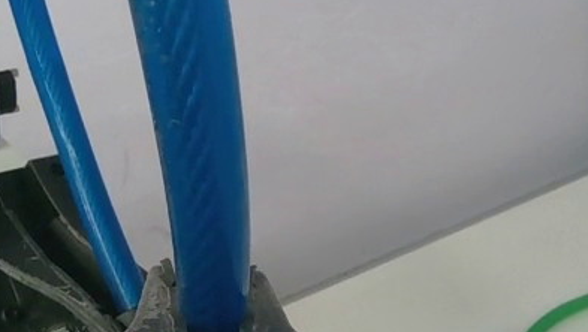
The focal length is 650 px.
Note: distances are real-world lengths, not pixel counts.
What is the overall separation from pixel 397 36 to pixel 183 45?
0.679m

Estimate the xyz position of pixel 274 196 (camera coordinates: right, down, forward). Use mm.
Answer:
(-26, 37, 772)

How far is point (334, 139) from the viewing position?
76.6 centimetres

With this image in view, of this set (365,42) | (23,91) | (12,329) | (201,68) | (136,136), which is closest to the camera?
(201,68)

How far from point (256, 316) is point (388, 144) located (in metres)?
0.698

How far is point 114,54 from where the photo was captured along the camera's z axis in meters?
0.636

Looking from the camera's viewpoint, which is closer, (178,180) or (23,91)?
(178,180)

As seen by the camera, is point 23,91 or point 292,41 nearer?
point 23,91

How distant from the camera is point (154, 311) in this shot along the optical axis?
0.109 m

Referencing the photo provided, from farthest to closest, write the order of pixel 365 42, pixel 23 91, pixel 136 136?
pixel 365 42 → pixel 136 136 → pixel 23 91

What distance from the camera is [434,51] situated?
76.2cm

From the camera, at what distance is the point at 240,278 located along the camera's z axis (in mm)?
103

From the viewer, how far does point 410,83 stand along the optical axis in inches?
30.30

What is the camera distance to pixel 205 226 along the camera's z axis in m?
0.096

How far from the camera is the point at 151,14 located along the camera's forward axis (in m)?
0.082

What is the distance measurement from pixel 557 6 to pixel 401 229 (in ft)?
1.046

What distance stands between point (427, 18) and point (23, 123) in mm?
448

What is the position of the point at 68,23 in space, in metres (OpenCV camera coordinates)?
(-0.218, -0.137, 0.609)

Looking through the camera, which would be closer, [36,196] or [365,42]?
[36,196]

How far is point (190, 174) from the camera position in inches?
3.63

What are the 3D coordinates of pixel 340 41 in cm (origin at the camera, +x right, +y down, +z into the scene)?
(4.7, -13.4, 71.7)

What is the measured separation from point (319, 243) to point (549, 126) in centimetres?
33.0

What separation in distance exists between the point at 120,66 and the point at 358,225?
36.1 cm
